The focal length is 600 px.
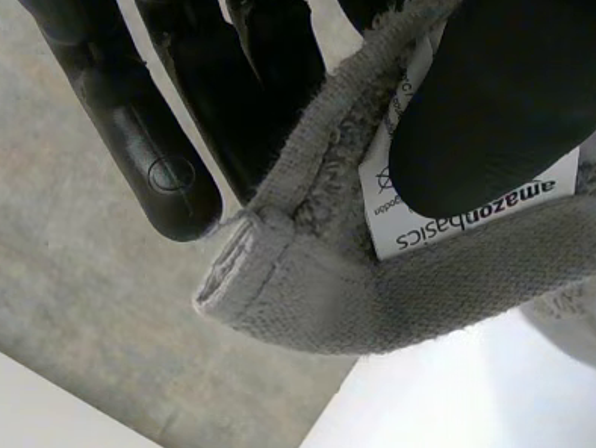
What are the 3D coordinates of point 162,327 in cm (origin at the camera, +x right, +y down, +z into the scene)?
(-14.4, 11.1, 64.7)

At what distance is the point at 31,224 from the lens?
24.81 inches

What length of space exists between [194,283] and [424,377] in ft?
0.917

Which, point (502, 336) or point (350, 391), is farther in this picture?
point (350, 391)

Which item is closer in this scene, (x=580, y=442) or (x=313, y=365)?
(x=580, y=442)

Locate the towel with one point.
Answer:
[309,268]

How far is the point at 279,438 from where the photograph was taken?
2.180ft

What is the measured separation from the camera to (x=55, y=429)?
56.0 cm

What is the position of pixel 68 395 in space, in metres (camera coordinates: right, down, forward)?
(-0.236, 0.178, 0.629)

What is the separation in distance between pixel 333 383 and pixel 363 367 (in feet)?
0.170

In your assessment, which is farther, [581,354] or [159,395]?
[159,395]

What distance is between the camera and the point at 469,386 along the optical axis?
39.7cm

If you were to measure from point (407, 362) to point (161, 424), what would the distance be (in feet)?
0.965

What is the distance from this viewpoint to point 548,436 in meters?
0.295

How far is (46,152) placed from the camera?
625 mm

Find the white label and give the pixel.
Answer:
(478, 212)

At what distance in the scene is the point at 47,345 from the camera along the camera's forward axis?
0.641m

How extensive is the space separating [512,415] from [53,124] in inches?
20.34

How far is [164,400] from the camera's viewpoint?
653 millimetres
